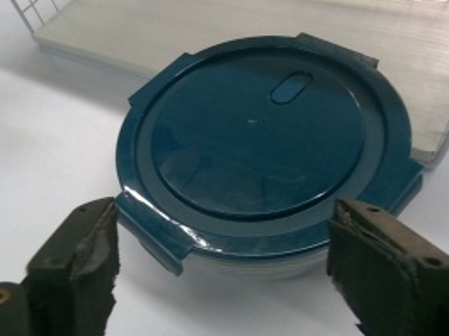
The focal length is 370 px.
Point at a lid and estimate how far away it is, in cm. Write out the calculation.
Position in the image: (264, 129)
Endpoints: (119, 172), (409, 124)
Size in pixels = √((409 - 119)² + (172 - 124)²) = 294 px
Physical size ≈ 14.3 cm
Distance = focal length × physical size / size in pixels = 370 × 14.3 / 294 = 18.0 cm
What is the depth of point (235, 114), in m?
0.196
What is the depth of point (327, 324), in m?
0.198
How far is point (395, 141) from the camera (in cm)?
16.9
